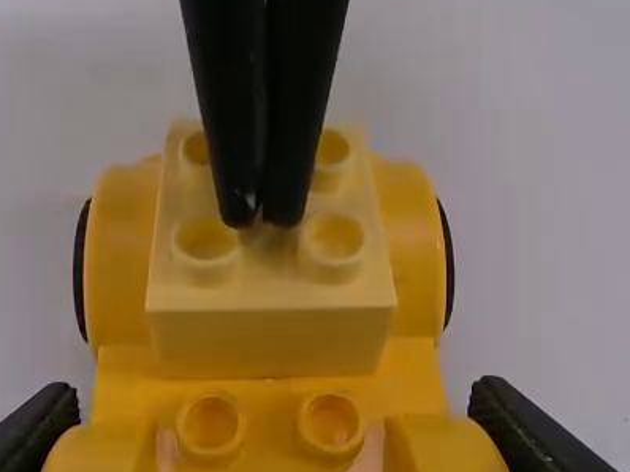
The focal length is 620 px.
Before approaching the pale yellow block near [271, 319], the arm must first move 0.1 cm to the left and 2.4 cm up.
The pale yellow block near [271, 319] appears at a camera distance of 7.8 cm.
